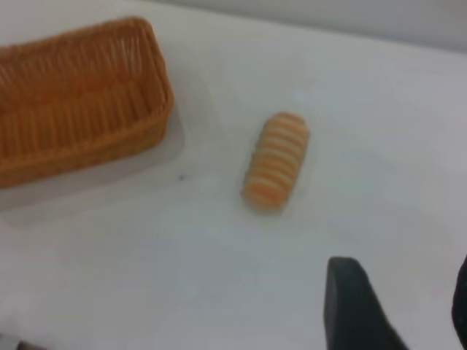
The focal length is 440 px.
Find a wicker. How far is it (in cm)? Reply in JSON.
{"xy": [86, 98], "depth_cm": 64.5}
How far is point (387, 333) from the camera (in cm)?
8.8
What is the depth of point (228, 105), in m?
0.648
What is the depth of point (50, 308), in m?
0.506
